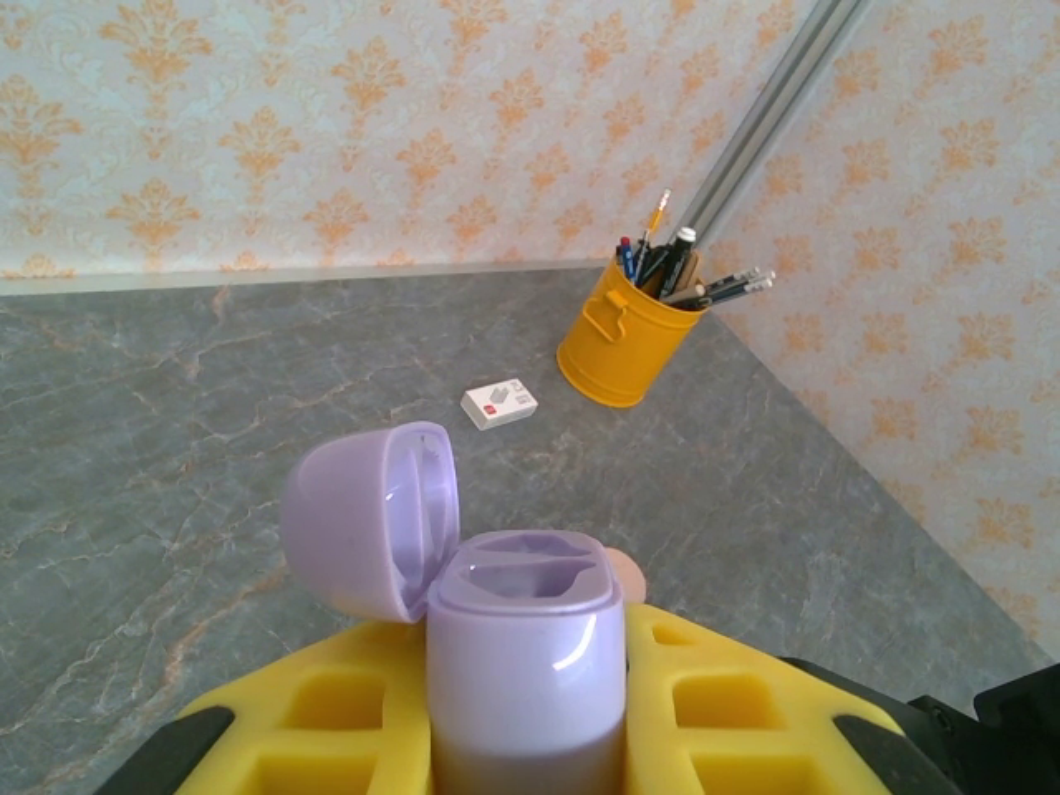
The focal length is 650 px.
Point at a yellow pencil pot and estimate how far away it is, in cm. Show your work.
Location: (623, 338)
Opposite edges: (580, 313), (665, 364)
Span in pixels = √((665 - 580)² + (364 - 313)²) = 99 px
Actual span ≈ 8.6 cm
Depth = focal length × actual span / span in pixels = 650 × 8.6 / 99 = 56.5 cm
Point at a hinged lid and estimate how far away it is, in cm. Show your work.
Location: (370, 505)
Opposite edges: (369, 433), (369, 616)
Span in pixels = 616 - 433 = 183 px
Actual span ≈ 1.9 cm
Depth = focal length × actual span / span in pixels = 650 × 1.9 / 183 = 6.7 cm
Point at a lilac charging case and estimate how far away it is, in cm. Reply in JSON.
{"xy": [520, 605], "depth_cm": 6.0}
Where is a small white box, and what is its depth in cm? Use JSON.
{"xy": [494, 404], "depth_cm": 50.4}
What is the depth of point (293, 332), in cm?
49.7
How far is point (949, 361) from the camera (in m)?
0.66
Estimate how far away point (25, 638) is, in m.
0.29
